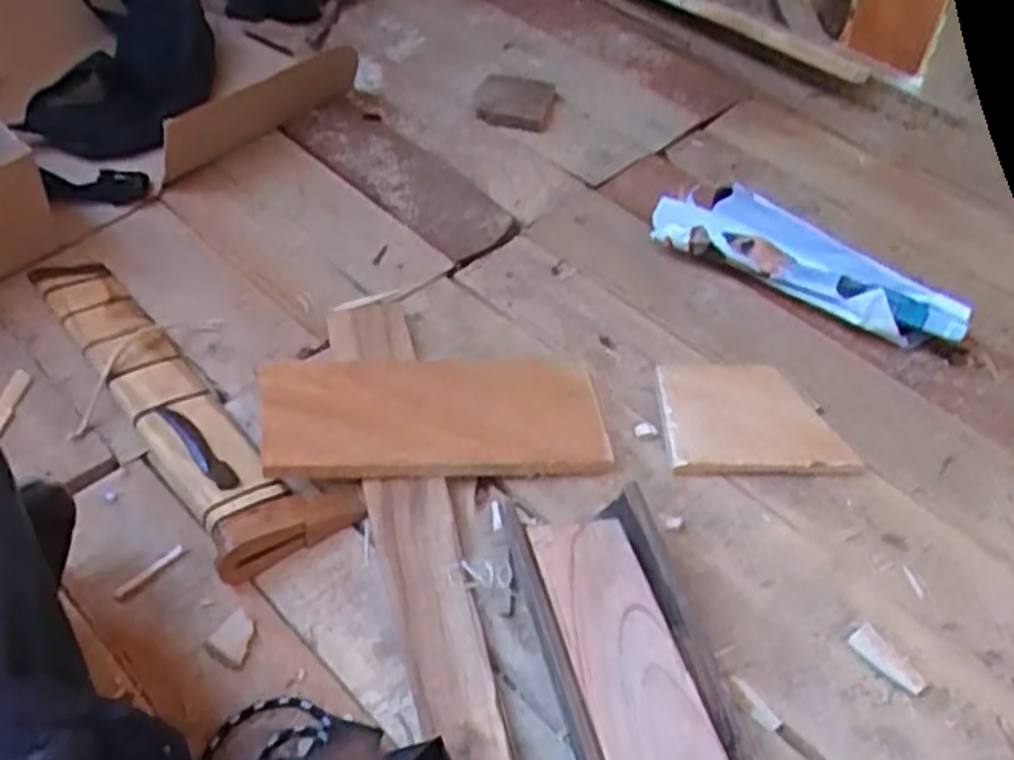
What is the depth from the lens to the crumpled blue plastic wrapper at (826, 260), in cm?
76.5
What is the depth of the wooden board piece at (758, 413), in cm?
66.2
